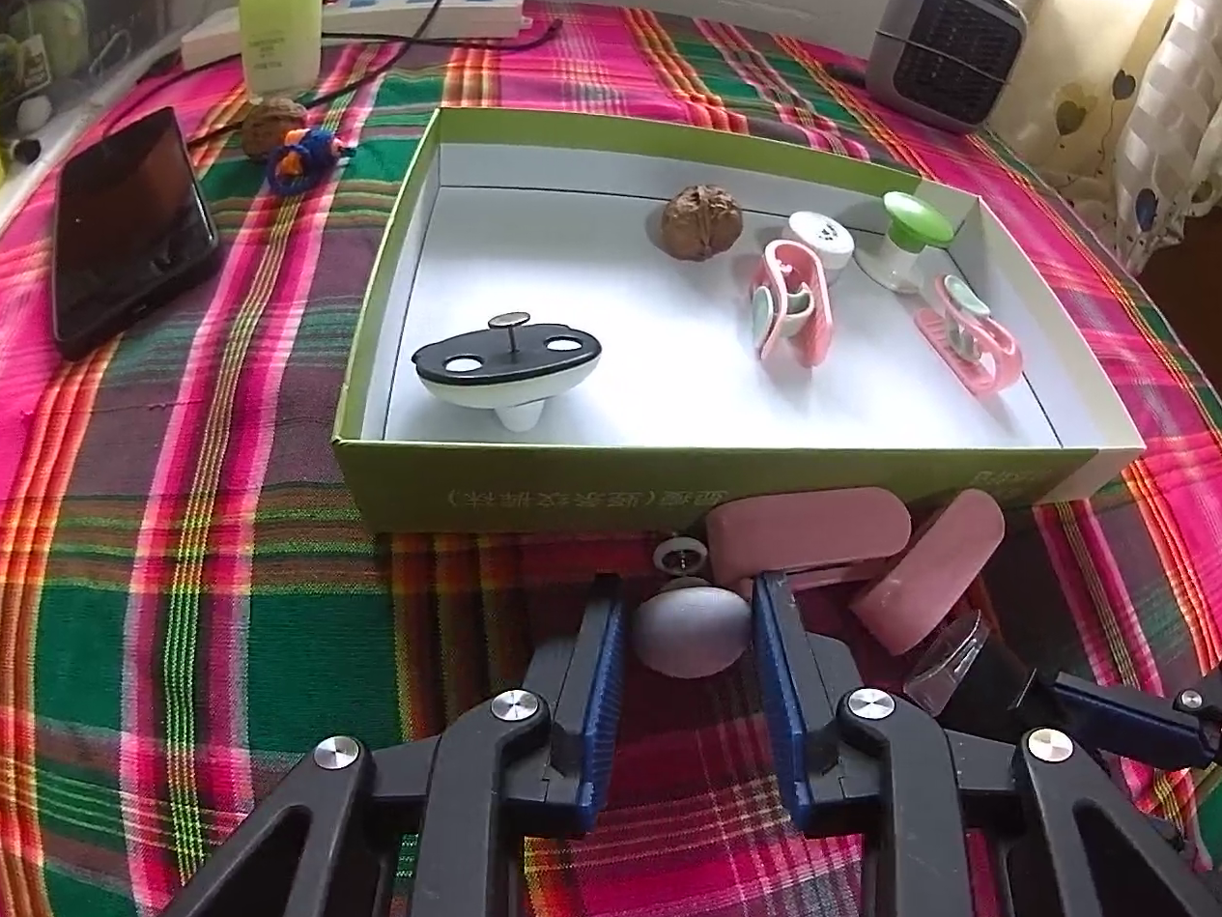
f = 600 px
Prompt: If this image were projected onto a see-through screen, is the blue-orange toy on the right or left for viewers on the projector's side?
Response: Left

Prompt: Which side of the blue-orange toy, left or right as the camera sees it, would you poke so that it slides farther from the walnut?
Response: Right

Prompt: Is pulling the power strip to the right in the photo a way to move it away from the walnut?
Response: No

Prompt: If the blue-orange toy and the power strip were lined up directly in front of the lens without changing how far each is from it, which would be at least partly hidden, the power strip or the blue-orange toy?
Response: The power strip

